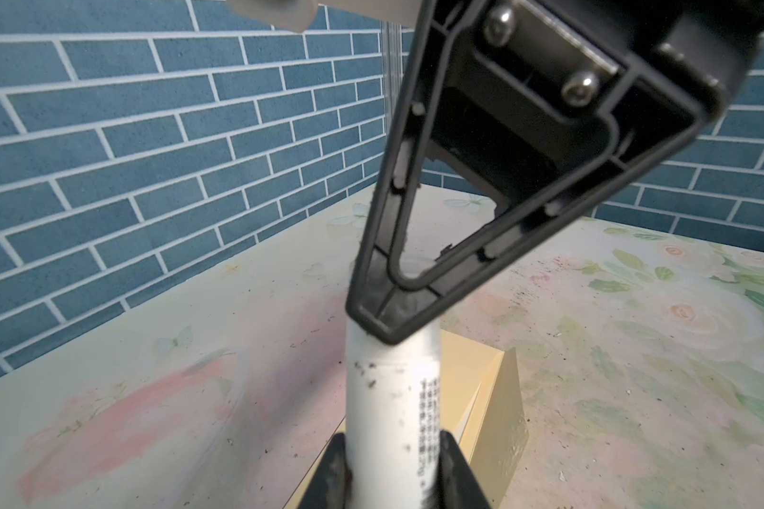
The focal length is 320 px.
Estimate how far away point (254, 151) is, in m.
0.55
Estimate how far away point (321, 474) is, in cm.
7.6
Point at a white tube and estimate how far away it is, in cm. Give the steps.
Pixel: (392, 394)
Endpoints: (346, 419), (440, 419)
Span in the image = 440 - 346 = 94 px
Actual span: about 2.3 cm
Depth = focal length * actual span / span in the image = 320 * 2.3 / 94 = 7.8 cm
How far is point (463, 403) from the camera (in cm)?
30.0
